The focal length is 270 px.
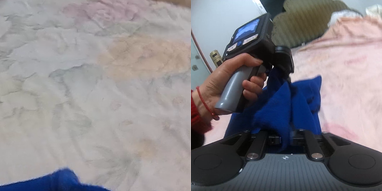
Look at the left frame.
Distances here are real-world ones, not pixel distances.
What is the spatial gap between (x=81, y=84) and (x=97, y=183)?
4.28 inches

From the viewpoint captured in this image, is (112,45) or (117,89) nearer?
(117,89)

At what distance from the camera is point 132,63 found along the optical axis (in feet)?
0.929

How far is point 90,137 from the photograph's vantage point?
217 millimetres

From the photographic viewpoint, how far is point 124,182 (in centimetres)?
18.5

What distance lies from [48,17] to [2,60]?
0.113 m

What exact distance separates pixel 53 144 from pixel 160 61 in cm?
14.8

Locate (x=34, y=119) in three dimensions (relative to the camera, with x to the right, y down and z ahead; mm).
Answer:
(-55, 21, 235)

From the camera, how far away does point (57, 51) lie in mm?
313

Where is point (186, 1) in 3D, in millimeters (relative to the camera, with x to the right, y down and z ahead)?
(137, -144, 369)

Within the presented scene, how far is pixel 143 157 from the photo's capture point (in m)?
0.200

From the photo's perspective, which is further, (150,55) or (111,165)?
(150,55)

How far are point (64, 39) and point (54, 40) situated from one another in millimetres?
14

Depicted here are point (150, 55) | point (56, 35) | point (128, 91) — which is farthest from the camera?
point (56, 35)

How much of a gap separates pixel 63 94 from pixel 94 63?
5.5 centimetres

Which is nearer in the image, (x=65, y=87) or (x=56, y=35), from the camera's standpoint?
(x=65, y=87)

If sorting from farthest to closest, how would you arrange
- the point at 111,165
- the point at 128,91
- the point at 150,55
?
the point at 150,55
the point at 128,91
the point at 111,165

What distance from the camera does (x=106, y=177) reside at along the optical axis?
189mm

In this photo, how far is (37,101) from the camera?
0.830 ft

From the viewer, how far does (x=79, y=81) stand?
0.883 ft

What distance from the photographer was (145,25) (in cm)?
34.0

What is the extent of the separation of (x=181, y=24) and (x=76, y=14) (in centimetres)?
15.1

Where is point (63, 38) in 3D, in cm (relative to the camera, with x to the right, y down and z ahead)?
(-3.9, -7.4, 33.4)
